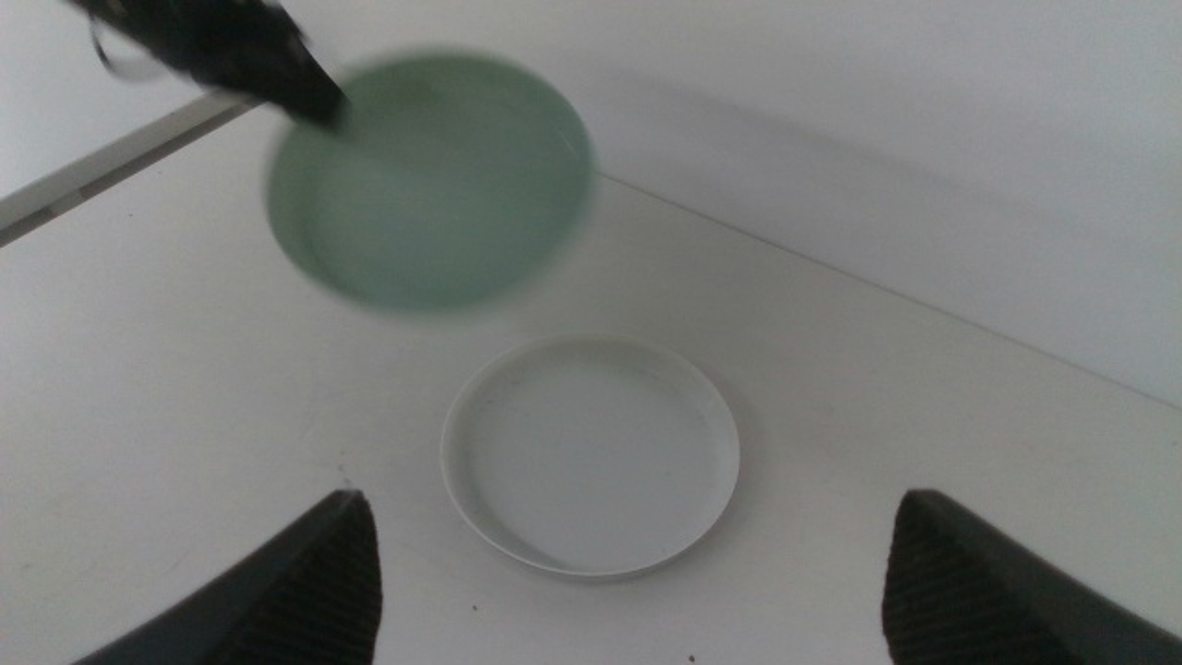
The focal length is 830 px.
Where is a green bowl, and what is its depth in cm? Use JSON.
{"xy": [429, 200], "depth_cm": 49.3}
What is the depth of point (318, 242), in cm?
47.6
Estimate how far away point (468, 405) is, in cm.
56.2
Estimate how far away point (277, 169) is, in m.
0.478
